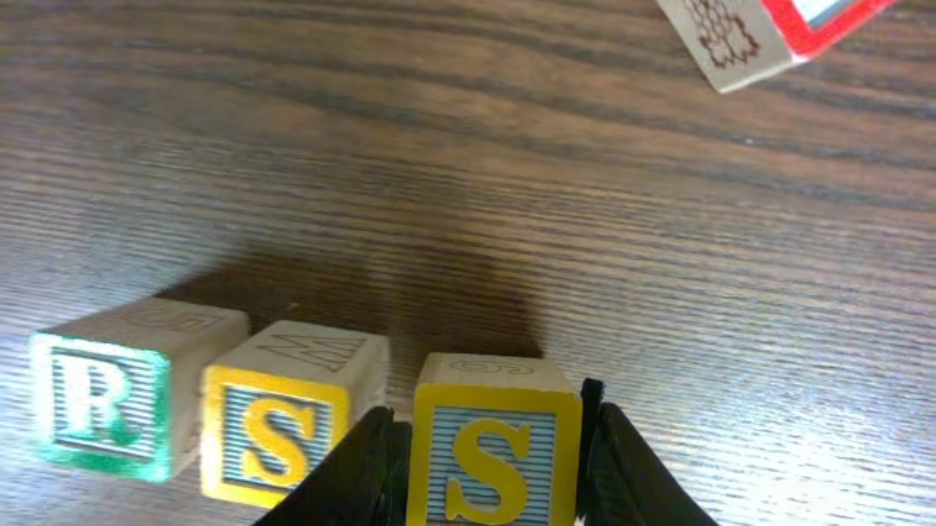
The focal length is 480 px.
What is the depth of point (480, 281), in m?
0.12
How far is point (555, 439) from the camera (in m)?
0.08
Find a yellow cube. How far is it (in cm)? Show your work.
Location: (499, 403)
Edge pixels: (413, 438), (578, 449)
Span in pixels = sqrt((578 - 413)**2 + (449 - 438)**2) = 165 px
True span ~ 2.9 cm
Distance = focal length * true span / span in pixels = 480 * 2.9 / 165 = 8.4 cm
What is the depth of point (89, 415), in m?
0.10
